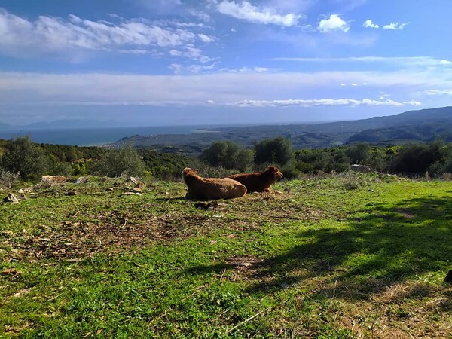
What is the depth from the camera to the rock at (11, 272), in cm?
476.6
